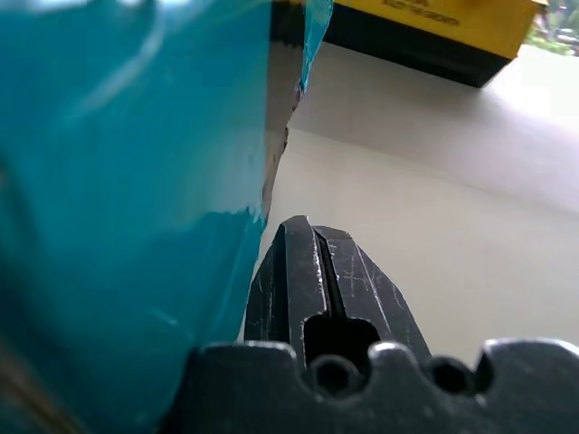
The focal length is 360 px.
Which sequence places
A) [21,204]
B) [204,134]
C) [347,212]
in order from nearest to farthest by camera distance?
1. [21,204]
2. [204,134]
3. [347,212]

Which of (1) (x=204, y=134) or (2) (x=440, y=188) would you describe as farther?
(2) (x=440, y=188)

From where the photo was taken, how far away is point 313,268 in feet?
0.23

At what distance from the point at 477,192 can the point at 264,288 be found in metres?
0.15

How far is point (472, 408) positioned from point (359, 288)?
0.03 metres

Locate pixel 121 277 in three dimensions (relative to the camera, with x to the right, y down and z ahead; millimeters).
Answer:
(-22, 8, 49)

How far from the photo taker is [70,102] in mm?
41

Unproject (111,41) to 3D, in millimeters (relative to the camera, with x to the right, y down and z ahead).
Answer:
(-22, -22, 45)

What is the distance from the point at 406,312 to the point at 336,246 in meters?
0.02

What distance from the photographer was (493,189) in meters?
0.18

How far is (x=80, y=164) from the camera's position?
0.139ft

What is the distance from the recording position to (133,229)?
0.05 m

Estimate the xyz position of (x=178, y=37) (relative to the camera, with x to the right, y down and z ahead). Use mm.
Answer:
(-16, -27, 53)

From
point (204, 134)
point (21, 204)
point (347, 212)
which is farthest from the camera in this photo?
point (347, 212)

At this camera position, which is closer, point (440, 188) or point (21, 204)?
point (21, 204)

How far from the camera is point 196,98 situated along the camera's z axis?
5.9 cm

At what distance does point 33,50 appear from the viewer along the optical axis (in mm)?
38

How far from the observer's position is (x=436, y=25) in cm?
24.3

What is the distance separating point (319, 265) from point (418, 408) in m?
0.03

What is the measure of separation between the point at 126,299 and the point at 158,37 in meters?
0.04

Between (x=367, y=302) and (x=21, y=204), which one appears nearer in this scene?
(x=21, y=204)

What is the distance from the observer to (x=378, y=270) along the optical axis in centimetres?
7.5

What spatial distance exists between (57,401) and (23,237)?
0.078ft
